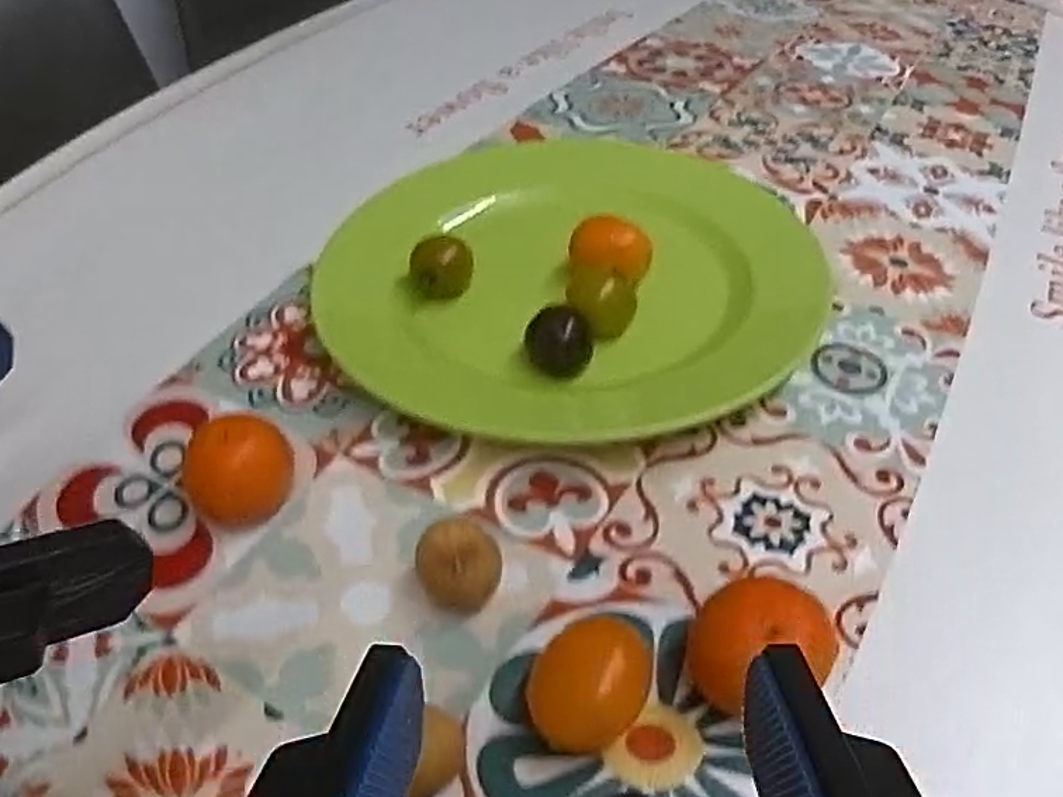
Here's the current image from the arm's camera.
**If the image were flipped left-to-right, on which side of the small tan fruit at (457,558) would the larger orange at (762,609) be, right or left? Return JSON.**
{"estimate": "left"}

**Swinging the camera to the left, is the larger orange at (762,609) lost from view earlier or later than the middle of the current shot? Return JSON.**
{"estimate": "earlier"}

**If the green plate at (738,286) had to be moved to sit on the centre marker, should it go right or left? Return JSON.**
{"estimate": "left"}

